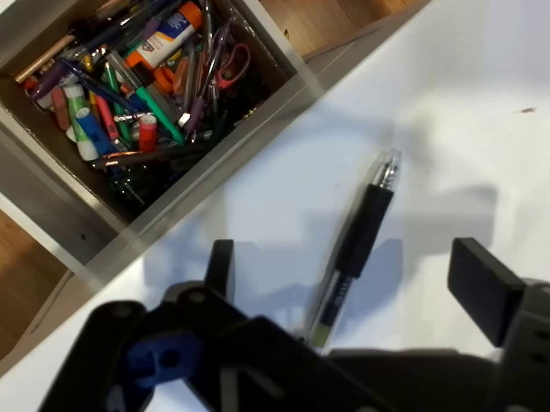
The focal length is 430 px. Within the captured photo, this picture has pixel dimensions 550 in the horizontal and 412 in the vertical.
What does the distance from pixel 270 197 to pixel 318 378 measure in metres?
0.100

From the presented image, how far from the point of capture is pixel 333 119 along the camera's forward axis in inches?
6.70

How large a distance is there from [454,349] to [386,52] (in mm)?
140

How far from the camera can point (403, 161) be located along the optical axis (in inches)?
7.11

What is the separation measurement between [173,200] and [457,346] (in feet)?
0.757

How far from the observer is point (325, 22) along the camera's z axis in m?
0.898

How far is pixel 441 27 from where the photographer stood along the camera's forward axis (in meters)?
0.172

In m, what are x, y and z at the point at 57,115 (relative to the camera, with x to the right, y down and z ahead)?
(-0.234, -0.097, 0.454)

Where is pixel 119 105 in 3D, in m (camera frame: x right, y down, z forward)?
(-0.168, -0.109, 0.458)

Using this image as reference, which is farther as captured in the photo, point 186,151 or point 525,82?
point 186,151

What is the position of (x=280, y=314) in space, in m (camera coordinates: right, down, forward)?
(0.002, 0.046, 0.181)

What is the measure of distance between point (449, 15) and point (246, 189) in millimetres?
106

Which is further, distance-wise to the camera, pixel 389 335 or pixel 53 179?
pixel 53 179

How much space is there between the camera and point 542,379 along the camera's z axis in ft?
0.256

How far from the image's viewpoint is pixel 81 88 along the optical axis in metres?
0.446

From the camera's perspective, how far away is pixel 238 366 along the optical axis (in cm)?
9.3

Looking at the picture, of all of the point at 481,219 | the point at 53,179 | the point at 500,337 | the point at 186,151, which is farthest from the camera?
the point at 53,179

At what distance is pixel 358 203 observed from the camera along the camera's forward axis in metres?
0.180

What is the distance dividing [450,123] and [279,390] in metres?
0.143

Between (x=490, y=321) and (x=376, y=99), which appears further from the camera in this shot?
(x=376, y=99)

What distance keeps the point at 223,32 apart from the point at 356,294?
36.0 centimetres

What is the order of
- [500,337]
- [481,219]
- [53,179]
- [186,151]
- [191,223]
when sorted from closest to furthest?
[500,337] < [191,223] < [481,219] < [186,151] < [53,179]

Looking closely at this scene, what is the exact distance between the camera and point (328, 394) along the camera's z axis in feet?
0.241
